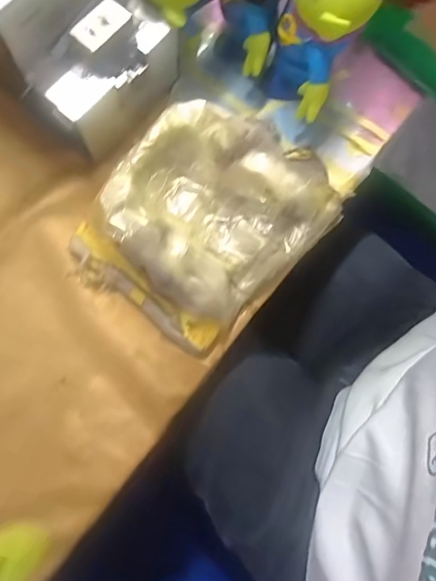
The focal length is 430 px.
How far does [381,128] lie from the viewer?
421 mm

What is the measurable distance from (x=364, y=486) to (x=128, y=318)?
0.718ft

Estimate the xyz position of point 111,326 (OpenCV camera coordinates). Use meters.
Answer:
(-0.093, 0.029, 0.373)

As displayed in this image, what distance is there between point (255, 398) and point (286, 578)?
146mm

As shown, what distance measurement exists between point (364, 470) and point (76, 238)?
290mm

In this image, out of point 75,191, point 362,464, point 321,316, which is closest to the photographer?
point 362,464

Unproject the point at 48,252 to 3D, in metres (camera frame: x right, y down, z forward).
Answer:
(-0.151, -0.035, 0.374)

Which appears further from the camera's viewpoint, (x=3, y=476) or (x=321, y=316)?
(x=321, y=316)

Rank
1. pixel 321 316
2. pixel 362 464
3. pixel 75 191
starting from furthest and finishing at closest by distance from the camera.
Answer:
pixel 321 316, pixel 75 191, pixel 362 464

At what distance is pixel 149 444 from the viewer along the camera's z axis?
1.179 ft

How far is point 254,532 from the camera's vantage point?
412mm

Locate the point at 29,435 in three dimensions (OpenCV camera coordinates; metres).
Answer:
(-0.154, 0.116, 0.354)

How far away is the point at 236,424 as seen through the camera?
422 mm

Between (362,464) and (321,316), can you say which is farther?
(321,316)

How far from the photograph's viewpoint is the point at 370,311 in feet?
1.593

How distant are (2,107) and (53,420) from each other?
11.67 inches

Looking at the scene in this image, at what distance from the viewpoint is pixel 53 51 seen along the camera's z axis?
313 millimetres

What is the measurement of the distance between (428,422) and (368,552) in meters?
0.100

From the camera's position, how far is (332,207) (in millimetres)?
395

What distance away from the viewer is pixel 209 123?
1.192 ft

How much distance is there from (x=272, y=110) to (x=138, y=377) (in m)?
0.279

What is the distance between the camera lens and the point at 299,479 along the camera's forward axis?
403mm

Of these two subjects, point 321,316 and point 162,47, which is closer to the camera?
point 162,47
